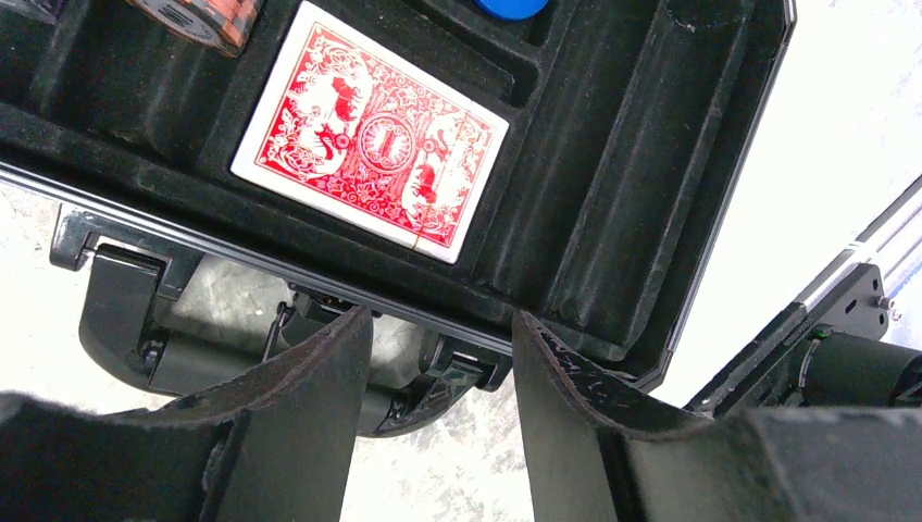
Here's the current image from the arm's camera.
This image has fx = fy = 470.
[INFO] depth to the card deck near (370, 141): 6.9 in
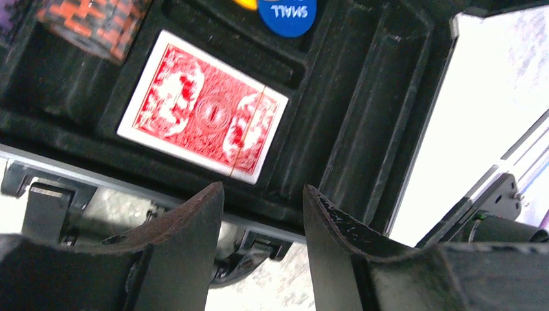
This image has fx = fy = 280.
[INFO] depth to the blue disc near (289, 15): 8.0 in
